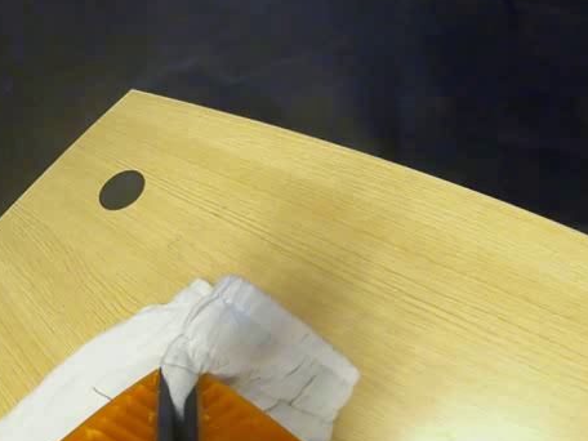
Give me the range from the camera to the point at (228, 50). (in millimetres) 595 mm.
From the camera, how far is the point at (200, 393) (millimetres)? 122 mm.
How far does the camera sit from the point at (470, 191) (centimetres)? 32.7 cm.
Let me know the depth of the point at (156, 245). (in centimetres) 34.9 cm.
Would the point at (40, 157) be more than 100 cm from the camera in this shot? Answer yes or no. No.
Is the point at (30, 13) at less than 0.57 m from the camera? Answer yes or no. Yes.
